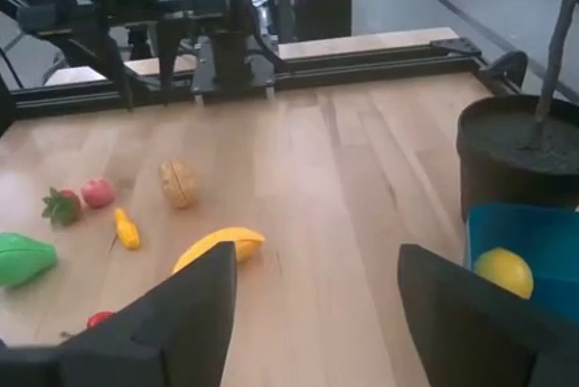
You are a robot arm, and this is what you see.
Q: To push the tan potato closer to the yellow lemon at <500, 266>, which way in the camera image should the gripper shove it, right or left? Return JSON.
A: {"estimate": "right"}
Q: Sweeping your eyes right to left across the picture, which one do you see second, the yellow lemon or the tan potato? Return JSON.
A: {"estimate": "the tan potato"}
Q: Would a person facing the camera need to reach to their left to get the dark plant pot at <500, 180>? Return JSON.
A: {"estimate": "yes"}
